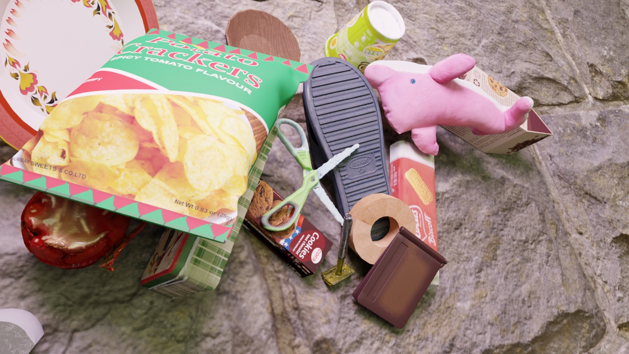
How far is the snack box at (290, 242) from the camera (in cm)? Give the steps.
Edges: (251, 199), (321, 262)
True size ~ 11.9 cm
Apparent size = sqrt((321 - 251)**2 + (262 - 199)**2) = 94 px
Focal length ~ 450 px
Distance = focal length * true size / apparent size = 450 * 11.9 / 94 = 57.0 cm
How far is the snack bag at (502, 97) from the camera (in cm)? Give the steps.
Edges: (459, 77), (549, 136)
True size ~ 19.8 cm
Apparent size = sqrt((549 - 459)**2 + (136 - 77)**2) = 108 px
Distance = focal length * true size / apparent size = 450 * 19.8 / 108 = 82.5 cm
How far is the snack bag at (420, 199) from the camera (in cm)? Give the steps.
Edges: (397, 141), (437, 250)
True size ~ 17.9 cm
Apparent size = sqrt((437 - 397)**2 + (250 - 141)**2) = 116 px
Distance = focal length * true size / apparent size = 450 * 17.9 / 116 = 69.4 cm
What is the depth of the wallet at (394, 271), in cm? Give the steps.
Edges: (426, 244), (375, 313)
True size ~ 11.6 cm
Apparent size = sqrt((426 - 375)**2 + (313 - 244)**2) = 86 px
Distance = focal length * true size / apparent size = 450 * 11.6 / 86 = 60.7 cm
